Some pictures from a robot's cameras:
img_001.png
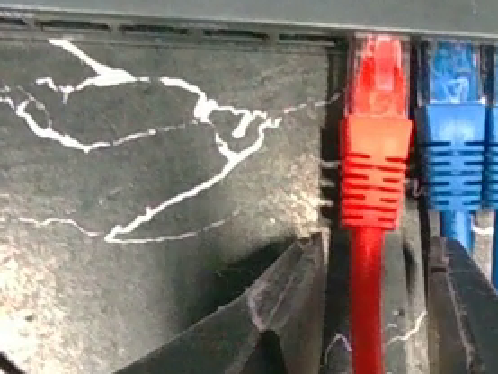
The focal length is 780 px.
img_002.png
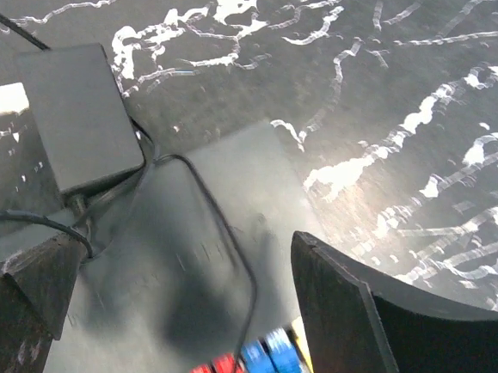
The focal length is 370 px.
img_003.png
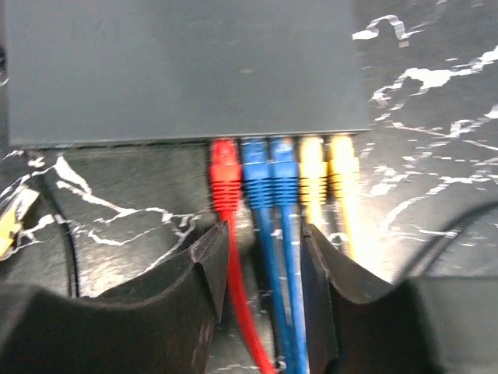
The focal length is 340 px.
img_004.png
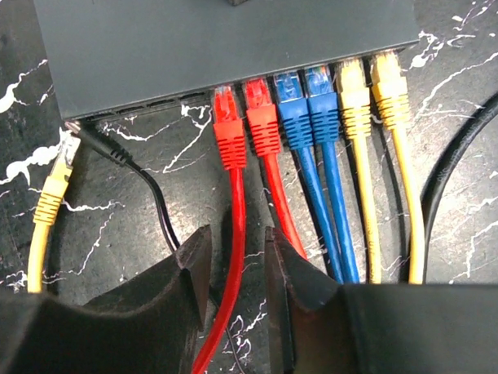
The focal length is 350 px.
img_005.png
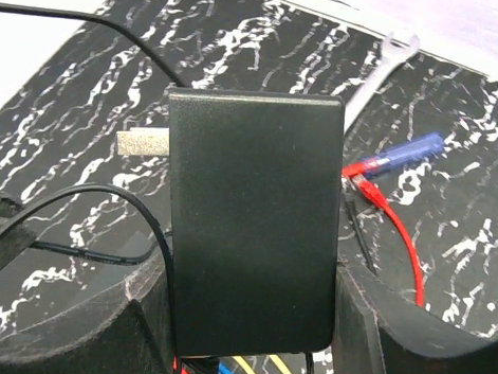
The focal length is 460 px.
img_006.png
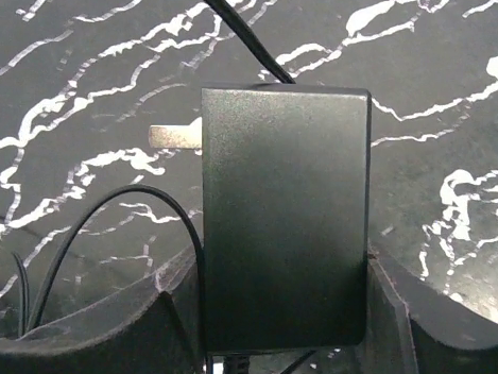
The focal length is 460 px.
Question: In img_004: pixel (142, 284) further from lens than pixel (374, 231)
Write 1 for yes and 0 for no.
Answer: 0

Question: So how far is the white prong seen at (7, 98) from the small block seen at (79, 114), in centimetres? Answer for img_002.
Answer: around 7.2 centimeters

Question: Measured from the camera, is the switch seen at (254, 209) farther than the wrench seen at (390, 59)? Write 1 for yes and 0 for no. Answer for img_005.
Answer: 0

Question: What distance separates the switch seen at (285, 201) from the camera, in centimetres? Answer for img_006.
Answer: around 12.0 centimeters

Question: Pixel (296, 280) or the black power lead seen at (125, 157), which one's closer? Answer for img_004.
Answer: pixel (296, 280)

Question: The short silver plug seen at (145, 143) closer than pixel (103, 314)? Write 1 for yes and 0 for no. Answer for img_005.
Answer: 0

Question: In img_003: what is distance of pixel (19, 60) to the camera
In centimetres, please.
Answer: around 14.5 centimeters

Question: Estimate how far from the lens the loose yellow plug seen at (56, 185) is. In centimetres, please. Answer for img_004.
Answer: around 16.5 centimeters

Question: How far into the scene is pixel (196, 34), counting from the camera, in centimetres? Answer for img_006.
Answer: around 26.4 centimeters

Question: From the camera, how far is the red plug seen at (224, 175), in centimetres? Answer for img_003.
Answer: around 16.1 centimeters

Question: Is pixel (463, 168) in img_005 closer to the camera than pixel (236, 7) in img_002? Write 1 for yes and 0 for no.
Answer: 0

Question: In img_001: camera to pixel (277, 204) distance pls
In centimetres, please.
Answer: around 16.6 centimeters

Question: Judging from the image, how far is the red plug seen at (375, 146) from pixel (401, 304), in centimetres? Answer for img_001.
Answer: around 3.7 centimeters

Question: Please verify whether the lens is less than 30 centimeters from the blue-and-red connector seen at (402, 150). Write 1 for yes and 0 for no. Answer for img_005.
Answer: 0

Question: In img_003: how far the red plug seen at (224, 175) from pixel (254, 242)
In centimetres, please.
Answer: around 4.0 centimeters

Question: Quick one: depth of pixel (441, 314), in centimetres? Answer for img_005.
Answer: around 42.8 centimeters

